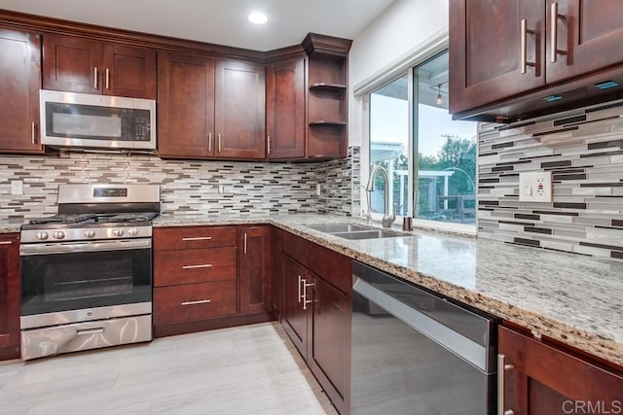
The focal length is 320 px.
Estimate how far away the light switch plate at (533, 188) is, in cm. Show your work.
Edges: (518, 186), (552, 186)
True size: about 13.6 cm
Apparent size = 552 - 518 = 34 px
Depth = focal length * true size / apparent size = 320 * 13.6 / 34 = 128.0 cm
